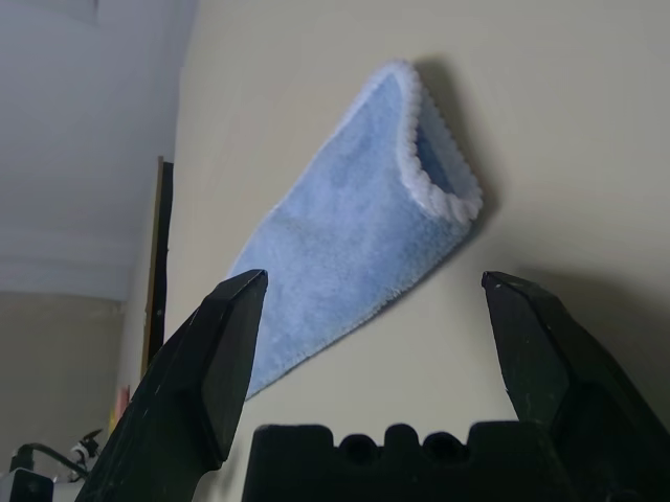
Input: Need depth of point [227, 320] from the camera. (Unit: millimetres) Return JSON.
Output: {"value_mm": 94}
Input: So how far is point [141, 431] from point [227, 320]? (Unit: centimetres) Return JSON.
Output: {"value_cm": 3.2}
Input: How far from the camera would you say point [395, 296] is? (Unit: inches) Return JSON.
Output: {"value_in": 7.6}
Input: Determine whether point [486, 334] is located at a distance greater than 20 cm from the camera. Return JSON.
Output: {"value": false}
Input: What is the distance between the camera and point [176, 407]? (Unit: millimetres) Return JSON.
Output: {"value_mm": 74}
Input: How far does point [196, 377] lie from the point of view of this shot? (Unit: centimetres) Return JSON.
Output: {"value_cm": 7.6}
